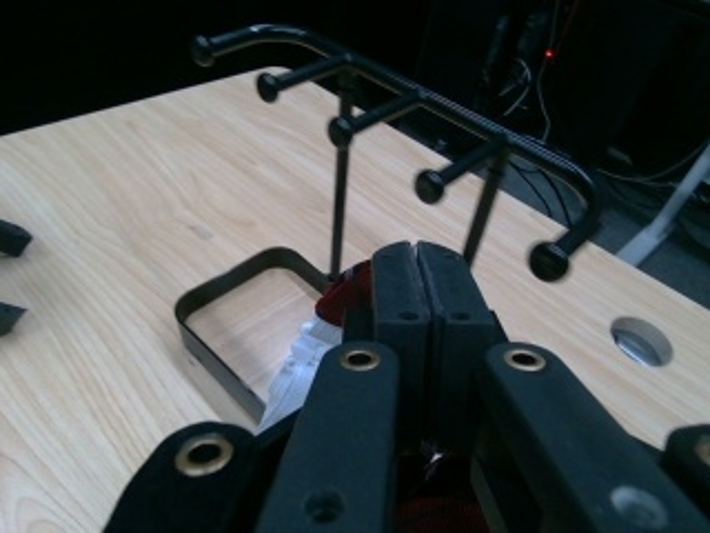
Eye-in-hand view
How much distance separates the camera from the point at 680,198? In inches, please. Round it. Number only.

55

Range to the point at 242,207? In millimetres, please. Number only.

440

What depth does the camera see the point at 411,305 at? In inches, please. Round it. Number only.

3

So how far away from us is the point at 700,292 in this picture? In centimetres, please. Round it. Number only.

141

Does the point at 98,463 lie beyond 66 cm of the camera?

No

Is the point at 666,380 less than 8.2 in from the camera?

No

